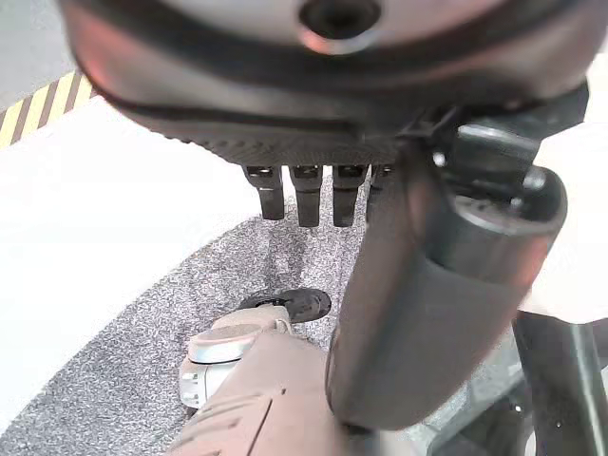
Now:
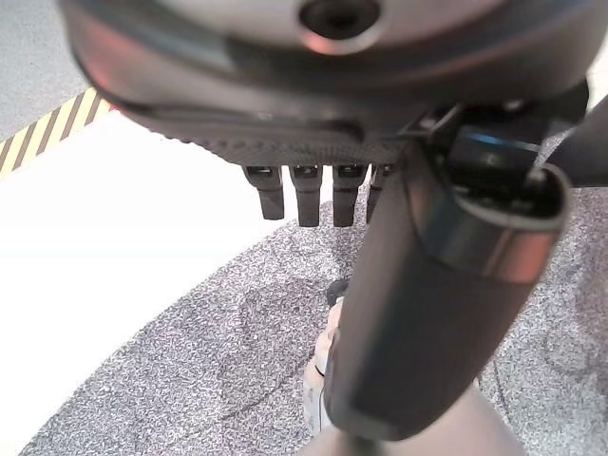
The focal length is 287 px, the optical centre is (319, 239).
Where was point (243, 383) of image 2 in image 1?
[166, 408]
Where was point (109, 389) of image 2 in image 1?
[26, 443]
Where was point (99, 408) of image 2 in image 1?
out of view
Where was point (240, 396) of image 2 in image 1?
[165, 421]
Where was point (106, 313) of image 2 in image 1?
[8, 369]
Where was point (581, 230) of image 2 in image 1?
hidden
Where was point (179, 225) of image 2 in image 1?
[76, 270]
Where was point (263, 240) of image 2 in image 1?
[170, 273]
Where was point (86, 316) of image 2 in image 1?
out of view
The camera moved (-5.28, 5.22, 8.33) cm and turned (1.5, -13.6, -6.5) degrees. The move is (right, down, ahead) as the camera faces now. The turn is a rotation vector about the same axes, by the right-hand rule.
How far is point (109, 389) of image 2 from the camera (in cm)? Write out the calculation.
Same point in image 1: (26, 443)
Lens distortion: too large to triangulate
Estimated depth ≈ 49.1 cm
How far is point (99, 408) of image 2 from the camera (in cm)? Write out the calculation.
Same point in image 1: out of view, so can't triangulate
Estimated depth ≈ 48.8 cm
